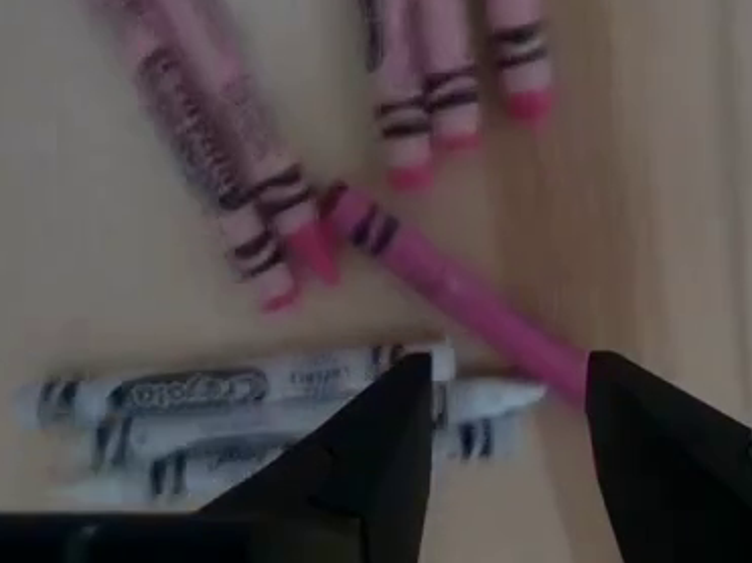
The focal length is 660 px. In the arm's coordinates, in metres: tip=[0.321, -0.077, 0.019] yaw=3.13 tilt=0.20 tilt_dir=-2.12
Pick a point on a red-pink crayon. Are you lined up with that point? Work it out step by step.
Red-pink crayon: at (448, 286)
Where the gripper would land: (497, 339)
Gap right in the picture ≈ -0.009 m
Gap up in the picture ≈ 0.010 m
Picture right, in the arm's axes = (cos(yaw), sin(yaw)) = (cos(3.13), sin(3.13)) = (-1.000, 0.012)
Picture up, in the arm's axes = (-sin(yaw), cos(yaw)) = (-0.012, -1.000)
Move = gap right × picture right + gap up × picture up = -0.009 × (-1.000, 0.012) + 0.010 × (-0.012, -1.000) = (0.009, -0.010) m
Goal = tip + move = (0.321, -0.077) + (0.009, -0.010) = (0.330, -0.087) m
Length of the move = √(0.009² + (-0.010)²) = 0.013 m
Lined up (within 0.02 m)? 0.013 < 0.02, so yes
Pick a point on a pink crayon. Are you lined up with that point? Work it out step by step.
Pink crayon: at (523, 65)
Where the gripper would land: (497, 339)
Gap right in the picture ≈ 0.003 m
Gap up in the picture ≈ 0.051 m
Picture right, in the arm's axes = (cos(yaw), sin(yaw)) = (cos(3.13), sin(3.13)) = (-1.000, 0.012)
Picture up, in the arm's axes = (-sin(yaw), cos(yaw)) = (-0.012, -1.000)
Move = gap right × picture right + gap up × picture up = 0.003 × (-1.000, 0.012) + 0.051 × (-0.012, -1.000) = (-0.004, -0.051) m
Goal = tip + move = (0.321, -0.077) + (-0.004, -0.051) = (0.317, -0.128) m
Length of the move = √((-0.004)² + (-0.051)²) = 0.051 m
Lined up (within 0.02 m)? 0.051 ≥ 0.02, so no
